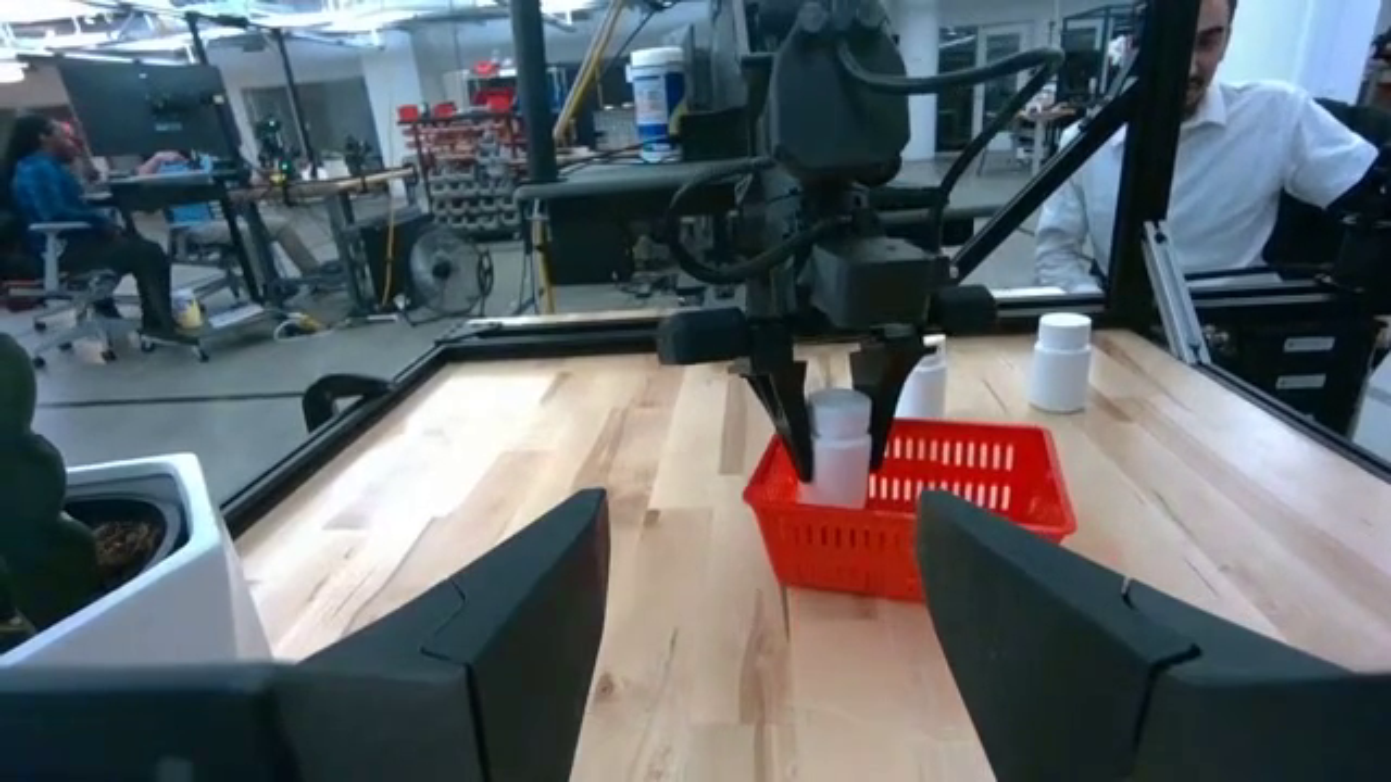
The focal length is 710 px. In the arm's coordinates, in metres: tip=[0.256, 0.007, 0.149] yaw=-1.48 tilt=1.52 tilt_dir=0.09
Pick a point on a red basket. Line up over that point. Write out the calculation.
Red basket: at (837, 550)
Spot straight below the gripper: below the picture
Offset right in the picture ≈ 0.053 m
Offset up in the picture ≈ 0.234 m
Picture right, in the arm's axes = (cos(yaw), sin(yaw)) = (cos(-1.48), sin(-1.48)) = (0.091, -0.996)
Picture up, in the arm's axes = (-sin(yaw), cos(yaw)) = (0.996, 0.091)
Move = offset right * picture right + offset up * picture up = 0.053 * (0.091, -0.996) + 0.234 * (0.996, 0.091) = (0.238, -0.031) m
Goal = tip + move = (0.256, 0.007) + (0.238, -0.031) = (0.494, -0.024) m
Length of the move = sqrt(0.238^2 + (-0.031)^2) = 0.240 m
Lined up to begin with (within 0.02 m)? 0.240 >= 0.02, so no
